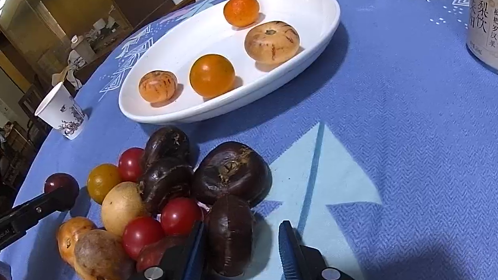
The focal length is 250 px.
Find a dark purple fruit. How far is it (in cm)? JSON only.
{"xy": [230, 240], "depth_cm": 10.8}
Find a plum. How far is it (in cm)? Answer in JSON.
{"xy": [58, 182], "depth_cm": 19.6}
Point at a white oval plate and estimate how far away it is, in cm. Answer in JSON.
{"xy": [306, 9], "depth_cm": 23.7}
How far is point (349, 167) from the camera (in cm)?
13.7
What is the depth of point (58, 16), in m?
1.12
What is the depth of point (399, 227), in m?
0.10
